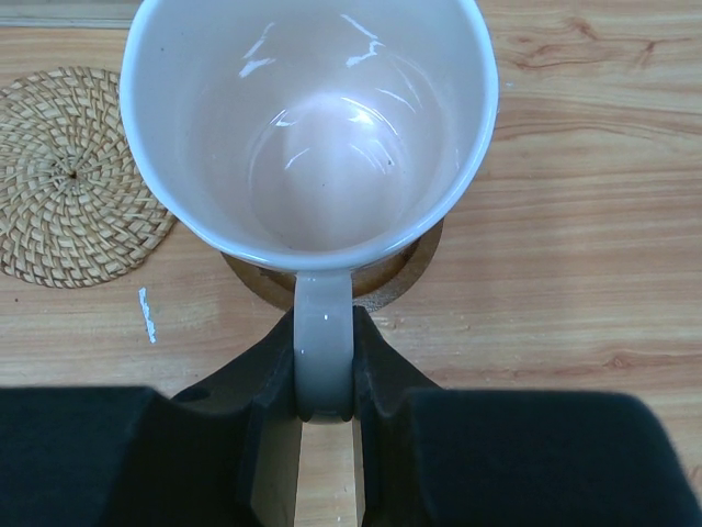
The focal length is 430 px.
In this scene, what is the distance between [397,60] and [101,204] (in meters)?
0.151

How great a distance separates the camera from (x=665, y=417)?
0.210 metres

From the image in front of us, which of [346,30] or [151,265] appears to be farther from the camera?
[151,265]

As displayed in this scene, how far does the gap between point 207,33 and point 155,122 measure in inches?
1.22

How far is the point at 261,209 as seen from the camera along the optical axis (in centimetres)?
15.0

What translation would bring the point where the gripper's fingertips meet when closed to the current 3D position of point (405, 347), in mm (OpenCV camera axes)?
(34, 22, 55)

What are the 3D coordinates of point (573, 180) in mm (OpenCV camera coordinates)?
(119, -42, 223)

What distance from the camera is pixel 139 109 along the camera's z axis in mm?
98

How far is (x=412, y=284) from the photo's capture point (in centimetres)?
20.8

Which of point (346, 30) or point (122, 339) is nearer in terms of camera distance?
point (346, 30)

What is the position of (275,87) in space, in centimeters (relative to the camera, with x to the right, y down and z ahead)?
(-2.4, -5.8, 14.1)

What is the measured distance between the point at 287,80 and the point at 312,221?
0.156 feet

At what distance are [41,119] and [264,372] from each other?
0.633 ft

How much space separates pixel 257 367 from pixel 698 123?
276mm

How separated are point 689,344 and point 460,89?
0.653 ft

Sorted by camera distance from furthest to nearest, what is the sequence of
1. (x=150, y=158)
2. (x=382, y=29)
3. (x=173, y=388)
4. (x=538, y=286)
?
1. (x=538, y=286)
2. (x=173, y=388)
3. (x=382, y=29)
4. (x=150, y=158)

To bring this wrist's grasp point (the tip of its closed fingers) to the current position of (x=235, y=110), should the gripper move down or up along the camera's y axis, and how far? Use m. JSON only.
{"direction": "up", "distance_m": 0.068}

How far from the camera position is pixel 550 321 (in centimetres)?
21.2

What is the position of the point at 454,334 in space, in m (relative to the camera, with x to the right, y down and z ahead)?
(0.052, 0.036, 0.207)

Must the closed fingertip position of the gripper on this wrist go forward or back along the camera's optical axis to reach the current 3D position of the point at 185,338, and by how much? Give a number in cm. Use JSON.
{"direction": "forward", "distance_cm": 4.7}

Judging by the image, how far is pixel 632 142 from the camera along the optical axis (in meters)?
0.229

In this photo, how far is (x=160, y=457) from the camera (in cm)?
3.6

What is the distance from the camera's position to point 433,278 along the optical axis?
21.0 centimetres

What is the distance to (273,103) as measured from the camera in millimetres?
146

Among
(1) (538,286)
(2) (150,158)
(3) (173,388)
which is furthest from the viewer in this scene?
(1) (538,286)

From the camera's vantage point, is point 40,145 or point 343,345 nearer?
point 343,345

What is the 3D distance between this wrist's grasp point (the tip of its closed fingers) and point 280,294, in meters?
0.051
